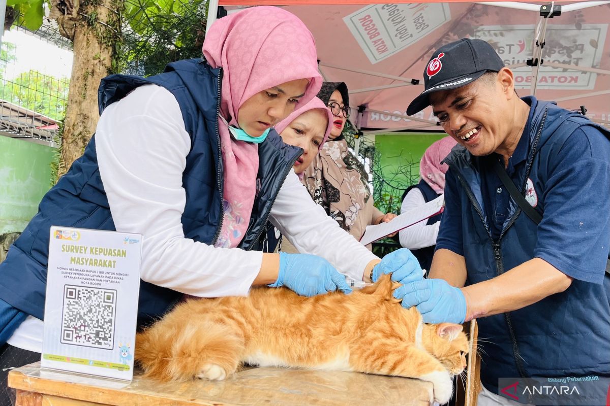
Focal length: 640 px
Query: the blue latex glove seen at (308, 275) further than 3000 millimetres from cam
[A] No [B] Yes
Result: [A] No
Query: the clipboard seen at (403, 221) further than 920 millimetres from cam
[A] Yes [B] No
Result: [A] Yes
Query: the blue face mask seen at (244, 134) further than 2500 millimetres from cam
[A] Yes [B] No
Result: [B] No
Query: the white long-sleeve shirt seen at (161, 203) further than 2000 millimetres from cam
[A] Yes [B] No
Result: [B] No
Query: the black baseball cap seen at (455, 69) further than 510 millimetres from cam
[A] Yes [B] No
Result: [A] Yes
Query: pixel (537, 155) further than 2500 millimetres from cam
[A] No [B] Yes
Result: [A] No
